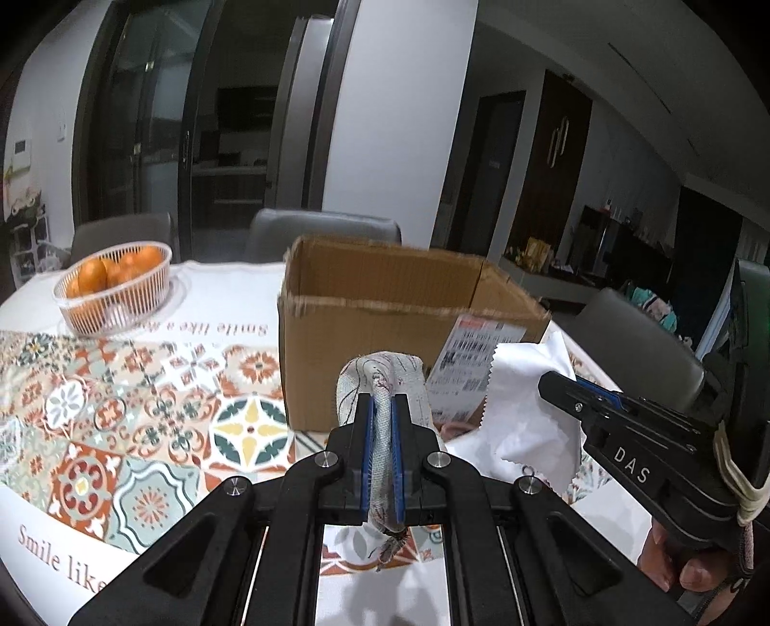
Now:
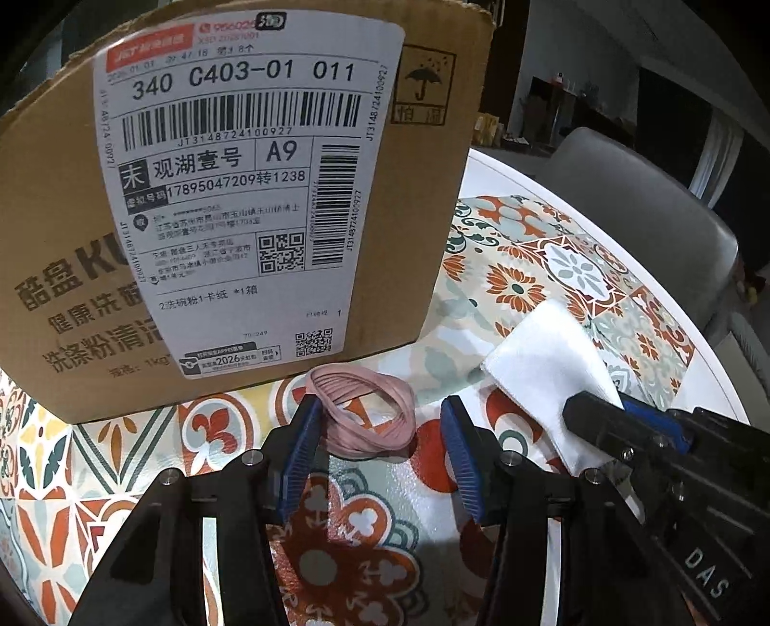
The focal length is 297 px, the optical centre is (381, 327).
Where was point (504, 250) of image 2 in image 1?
hidden
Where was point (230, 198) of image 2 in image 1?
[469, 368]
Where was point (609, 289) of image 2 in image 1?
hidden
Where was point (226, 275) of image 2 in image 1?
[454, 388]
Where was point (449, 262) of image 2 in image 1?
hidden
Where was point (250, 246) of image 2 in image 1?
[466, 381]
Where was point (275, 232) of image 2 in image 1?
[474, 379]
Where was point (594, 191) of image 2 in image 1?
[606, 341]
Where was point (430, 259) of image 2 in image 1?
hidden
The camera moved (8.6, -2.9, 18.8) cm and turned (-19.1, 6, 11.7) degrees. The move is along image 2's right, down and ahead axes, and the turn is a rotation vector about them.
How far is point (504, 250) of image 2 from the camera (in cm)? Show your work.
Match in image 1: hidden, so can't triangulate
Depth ~ 22.9 cm
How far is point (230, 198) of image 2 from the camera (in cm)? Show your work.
Match in image 1: (469, 368)
Lens distortion: too large to triangulate
Depth ~ 6.3 cm
